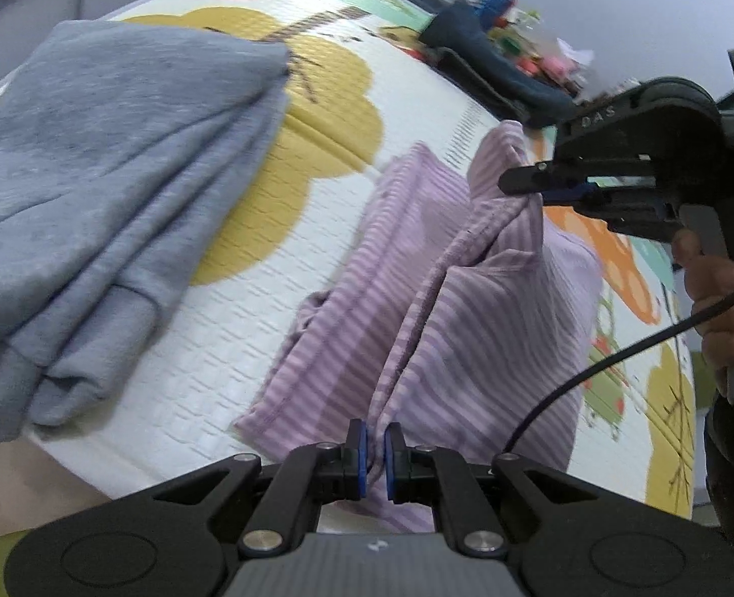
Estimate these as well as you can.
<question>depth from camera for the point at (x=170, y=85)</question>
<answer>181 millimeters</answer>
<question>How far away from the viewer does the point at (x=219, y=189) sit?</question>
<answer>197 millimeters</answer>
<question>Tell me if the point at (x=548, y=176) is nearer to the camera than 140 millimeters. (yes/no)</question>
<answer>no</answer>
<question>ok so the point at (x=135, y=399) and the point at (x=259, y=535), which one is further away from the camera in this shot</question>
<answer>the point at (x=135, y=399)</answer>
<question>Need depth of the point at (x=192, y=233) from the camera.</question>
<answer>177 millimeters</answer>
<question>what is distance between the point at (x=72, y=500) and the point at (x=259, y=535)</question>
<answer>164 millimeters</answer>
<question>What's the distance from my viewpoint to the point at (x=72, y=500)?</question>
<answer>128 millimeters</answer>
